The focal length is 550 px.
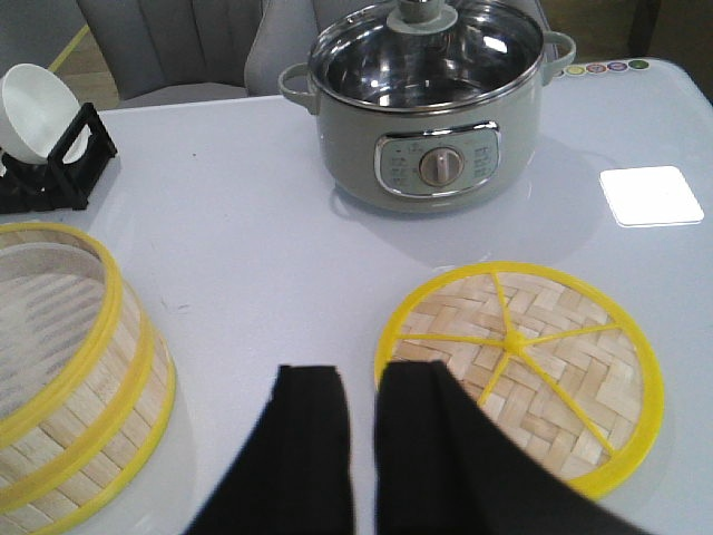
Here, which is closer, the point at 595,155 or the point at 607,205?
the point at 607,205

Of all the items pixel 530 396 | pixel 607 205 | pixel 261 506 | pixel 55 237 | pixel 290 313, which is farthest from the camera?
pixel 607 205

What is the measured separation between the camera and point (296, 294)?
1.793 ft

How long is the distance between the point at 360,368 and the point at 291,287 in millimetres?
121

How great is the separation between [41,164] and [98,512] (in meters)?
0.428

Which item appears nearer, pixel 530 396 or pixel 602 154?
pixel 530 396

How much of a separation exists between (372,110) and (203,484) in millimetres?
345

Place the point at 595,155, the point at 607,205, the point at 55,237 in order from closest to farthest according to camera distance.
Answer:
the point at 55,237 < the point at 607,205 < the point at 595,155

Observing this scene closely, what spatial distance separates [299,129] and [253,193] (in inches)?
5.33

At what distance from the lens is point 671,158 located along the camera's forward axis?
0.625 metres

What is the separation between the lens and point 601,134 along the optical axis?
2.195ft

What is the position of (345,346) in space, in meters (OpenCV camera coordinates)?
(-0.006, 0.083, 0.498)

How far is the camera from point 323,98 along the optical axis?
54.1 cm

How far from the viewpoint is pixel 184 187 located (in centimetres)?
68.8

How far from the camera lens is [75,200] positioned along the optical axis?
2.180ft

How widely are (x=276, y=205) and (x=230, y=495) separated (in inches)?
22.97

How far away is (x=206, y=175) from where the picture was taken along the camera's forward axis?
2.296 ft

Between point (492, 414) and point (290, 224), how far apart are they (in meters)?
0.316

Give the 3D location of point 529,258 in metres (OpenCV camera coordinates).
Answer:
(0.176, 0.003, 0.547)

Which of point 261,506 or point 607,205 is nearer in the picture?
point 261,506

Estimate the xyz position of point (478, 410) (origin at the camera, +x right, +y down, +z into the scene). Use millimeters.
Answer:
(21, 26, 92)

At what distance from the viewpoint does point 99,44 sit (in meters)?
1.413

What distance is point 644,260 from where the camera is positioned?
0.529 meters
